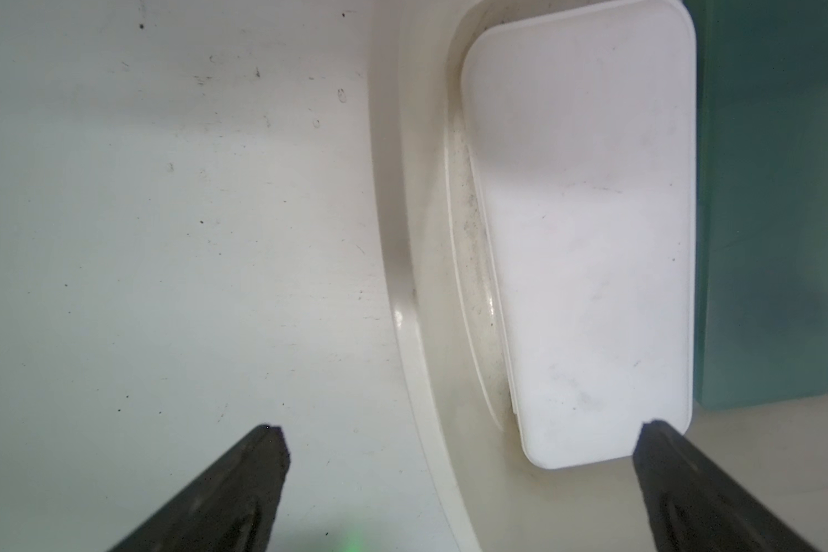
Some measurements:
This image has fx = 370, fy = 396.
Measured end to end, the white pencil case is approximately 198 mm.
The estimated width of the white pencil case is 90 mm.
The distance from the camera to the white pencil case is 157 mm.
